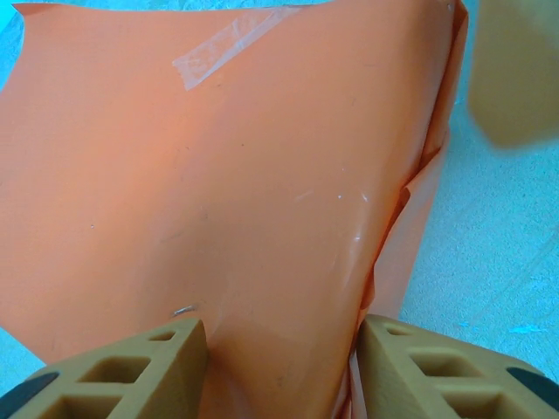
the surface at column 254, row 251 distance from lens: 9.3 cm
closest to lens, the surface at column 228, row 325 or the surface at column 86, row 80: The surface at column 228, row 325
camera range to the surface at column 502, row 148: 14.5 cm
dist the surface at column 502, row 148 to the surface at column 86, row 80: 18.5 cm
